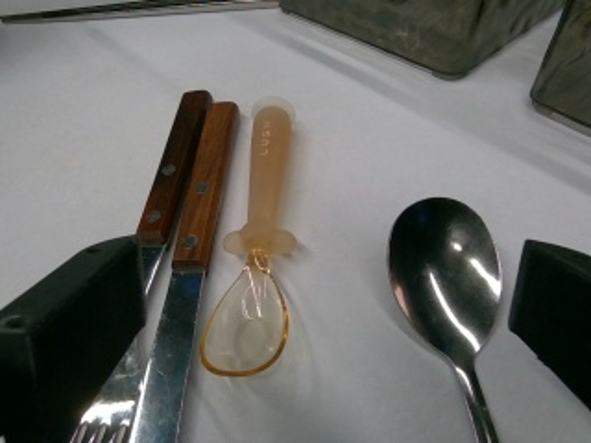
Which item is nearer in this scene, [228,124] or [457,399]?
[457,399]

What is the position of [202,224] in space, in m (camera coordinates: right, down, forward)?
(-0.036, 0.001, 0.154)

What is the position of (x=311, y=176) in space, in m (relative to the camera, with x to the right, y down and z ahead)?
(0.007, -0.020, 0.176)

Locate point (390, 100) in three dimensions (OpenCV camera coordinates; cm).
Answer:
(4.7, -6.1, 20.2)

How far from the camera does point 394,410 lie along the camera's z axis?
11.2 cm

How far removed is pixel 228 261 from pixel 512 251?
101 mm

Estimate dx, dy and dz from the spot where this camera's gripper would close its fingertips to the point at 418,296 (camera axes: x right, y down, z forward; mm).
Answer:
(31, 16, 11)

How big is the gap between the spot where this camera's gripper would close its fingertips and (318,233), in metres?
0.043

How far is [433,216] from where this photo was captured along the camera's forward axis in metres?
0.130

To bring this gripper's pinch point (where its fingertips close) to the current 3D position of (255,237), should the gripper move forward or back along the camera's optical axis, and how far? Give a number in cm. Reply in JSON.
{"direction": "forward", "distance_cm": 3.3}

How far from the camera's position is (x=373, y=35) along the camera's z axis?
22.7 cm

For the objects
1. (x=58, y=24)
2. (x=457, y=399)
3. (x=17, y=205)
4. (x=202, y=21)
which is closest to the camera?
(x=457, y=399)

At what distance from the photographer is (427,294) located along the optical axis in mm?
123

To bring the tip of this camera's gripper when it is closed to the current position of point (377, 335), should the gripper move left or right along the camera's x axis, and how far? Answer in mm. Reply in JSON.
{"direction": "right", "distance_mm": 20}

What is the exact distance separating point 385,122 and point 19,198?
0.595 ft

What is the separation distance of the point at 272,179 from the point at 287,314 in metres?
0.057

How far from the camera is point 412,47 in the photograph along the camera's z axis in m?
0.211

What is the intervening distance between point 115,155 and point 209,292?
0.103 meters

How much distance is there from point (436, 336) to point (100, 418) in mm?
101

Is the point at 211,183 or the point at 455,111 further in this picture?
the point at 455,111

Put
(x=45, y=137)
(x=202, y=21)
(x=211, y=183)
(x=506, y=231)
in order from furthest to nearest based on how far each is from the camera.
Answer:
(x=202, y=21), (x=45, y=137), (x=211, y=183), (x=506, y=231)

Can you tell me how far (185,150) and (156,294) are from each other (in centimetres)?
6.9

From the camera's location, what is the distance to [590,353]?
0.069 m

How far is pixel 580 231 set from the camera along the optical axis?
0.461 feet

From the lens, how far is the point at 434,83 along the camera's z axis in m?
0.206

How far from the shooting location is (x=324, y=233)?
0.155m
